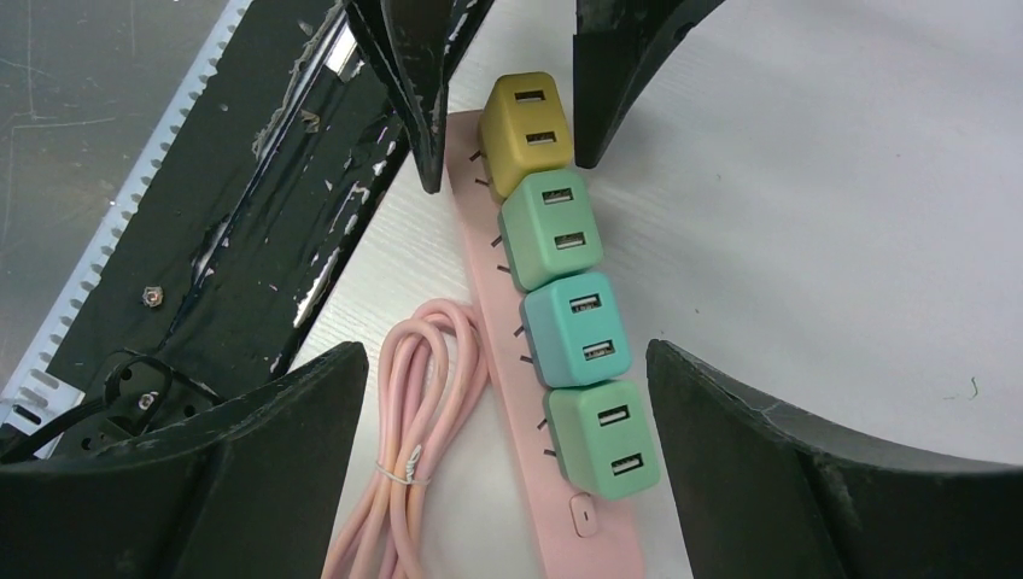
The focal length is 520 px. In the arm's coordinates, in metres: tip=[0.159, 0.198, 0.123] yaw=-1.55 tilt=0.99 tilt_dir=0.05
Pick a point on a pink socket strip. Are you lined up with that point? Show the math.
Pink socket strip: at (483, 241)
Where the gripper would land if lowered vertically: (513, 347)
Offset right in the picture ≈ -0.013 m
Offset up in the picture ≈ 0.047 m
Picture right, in the arm's axes = (cos(yaw), sin(yaw)) = (cos(-1.55), sin(-1.55)) = (0.021, -1.000)
Picture up, in the arm's axes = (-sin(yaw), cos(yaw)) = (1.000, 0.021)
Move = offset right · picture right + offset up · picture up = -0.013 · (0.021, -1.000) + 0.047 · (1.000, 0.021) = (0.047, 0.014) m
Goal = tip + move = (0.159, 0.198) + (0.047, 0.014) = (0.206, 0.212) m
Length of the move = √(0.047² + 0.014²) = 0.049 m
Lined up (within 0.02 m)? 0.049 ≥ 0.02, so no
